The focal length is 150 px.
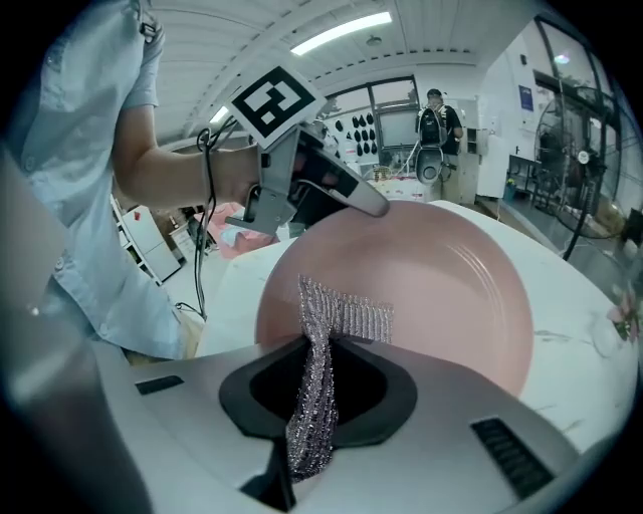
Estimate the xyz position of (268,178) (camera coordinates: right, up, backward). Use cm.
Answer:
(-4.7, 7.1, -11.7)

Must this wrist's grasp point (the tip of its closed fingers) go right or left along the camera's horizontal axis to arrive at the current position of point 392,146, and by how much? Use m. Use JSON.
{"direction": "right", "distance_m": 1.477}

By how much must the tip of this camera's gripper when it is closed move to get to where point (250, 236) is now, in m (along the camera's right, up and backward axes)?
(-0.681, 0.281, -1.246)

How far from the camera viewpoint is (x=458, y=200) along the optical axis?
1941 millimetres

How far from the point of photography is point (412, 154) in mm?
2469

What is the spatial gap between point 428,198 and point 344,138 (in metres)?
2.34

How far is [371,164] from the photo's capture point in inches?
119.18

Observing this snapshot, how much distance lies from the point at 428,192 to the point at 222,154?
3.11 metres

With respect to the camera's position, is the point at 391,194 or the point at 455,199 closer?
the point at 455,199

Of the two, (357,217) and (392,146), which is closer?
(357,217)

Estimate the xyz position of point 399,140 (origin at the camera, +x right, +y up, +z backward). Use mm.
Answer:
(1584, 2498, -2455)

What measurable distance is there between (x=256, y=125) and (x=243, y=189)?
0.07m

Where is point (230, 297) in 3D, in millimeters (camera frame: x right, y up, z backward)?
(-175, -71, -258)

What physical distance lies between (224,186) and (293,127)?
0.334 ft

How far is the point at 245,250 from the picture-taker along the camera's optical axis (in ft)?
4.71

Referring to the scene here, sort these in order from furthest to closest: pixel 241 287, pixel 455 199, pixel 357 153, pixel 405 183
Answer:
pixel 357 153 → pixel 405 183 → pixel 455 199 → pixel 241 287

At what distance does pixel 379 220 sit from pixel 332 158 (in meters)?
0.09

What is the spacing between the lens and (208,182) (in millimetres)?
137

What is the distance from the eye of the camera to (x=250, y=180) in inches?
5.53

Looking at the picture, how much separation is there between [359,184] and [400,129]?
3.73m

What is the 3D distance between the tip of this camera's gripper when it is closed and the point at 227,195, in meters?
0.17

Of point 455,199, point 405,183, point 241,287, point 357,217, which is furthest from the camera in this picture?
point 405,183

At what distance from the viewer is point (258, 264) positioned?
0.33m

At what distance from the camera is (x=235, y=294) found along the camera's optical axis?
0.26 meters

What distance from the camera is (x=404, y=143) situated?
8.016 ft
